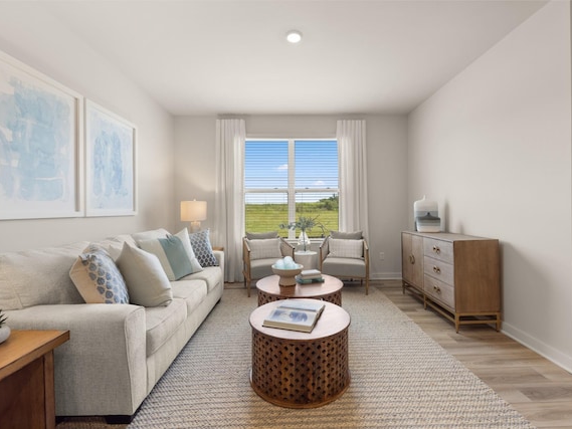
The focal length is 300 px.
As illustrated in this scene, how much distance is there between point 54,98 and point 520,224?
3844 millimetres

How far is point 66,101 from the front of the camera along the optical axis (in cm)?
245

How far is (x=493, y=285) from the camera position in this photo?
2.64 meters

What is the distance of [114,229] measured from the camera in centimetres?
317

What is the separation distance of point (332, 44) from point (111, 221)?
2783 mm

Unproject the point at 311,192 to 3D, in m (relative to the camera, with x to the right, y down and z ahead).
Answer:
(0.42, -0.37, 4.93)

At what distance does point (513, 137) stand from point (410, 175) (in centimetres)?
218

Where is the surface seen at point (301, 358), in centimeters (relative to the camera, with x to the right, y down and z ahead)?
(9, 81, 169)

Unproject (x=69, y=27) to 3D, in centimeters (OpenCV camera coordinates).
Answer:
(-176, -152, 249)

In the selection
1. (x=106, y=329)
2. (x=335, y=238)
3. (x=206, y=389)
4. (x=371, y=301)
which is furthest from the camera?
(x=335, y=238)

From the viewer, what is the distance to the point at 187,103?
4.27m

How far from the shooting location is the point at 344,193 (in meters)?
4.76

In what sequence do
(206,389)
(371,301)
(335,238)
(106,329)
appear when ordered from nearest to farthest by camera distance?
(106,329), (206,389), (371,301), (335,238)

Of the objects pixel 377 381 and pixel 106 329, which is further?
pixel 377 381

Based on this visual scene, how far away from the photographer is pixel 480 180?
2983 millimetres

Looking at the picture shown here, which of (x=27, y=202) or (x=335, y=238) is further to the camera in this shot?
(x=335, y=238)

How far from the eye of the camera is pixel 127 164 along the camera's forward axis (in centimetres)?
340

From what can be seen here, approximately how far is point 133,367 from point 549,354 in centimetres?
284

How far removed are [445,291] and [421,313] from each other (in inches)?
18.7

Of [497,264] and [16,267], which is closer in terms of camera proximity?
[16,267]

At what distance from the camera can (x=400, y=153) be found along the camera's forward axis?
4811mm

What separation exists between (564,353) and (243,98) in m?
4.13

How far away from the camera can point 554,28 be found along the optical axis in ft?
6.93
